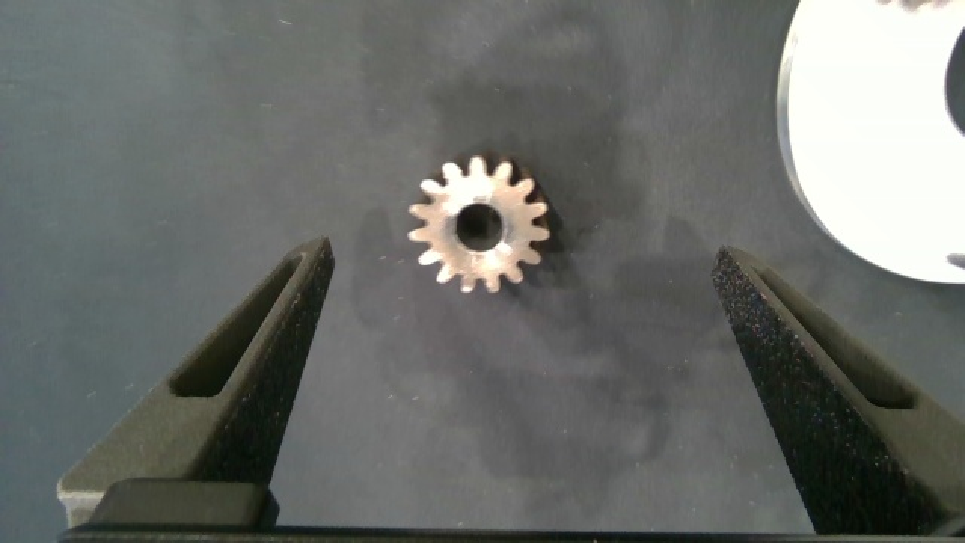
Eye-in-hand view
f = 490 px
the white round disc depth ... 155 millimetres
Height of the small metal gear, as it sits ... 25 millimetres
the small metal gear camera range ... 159 millimetres
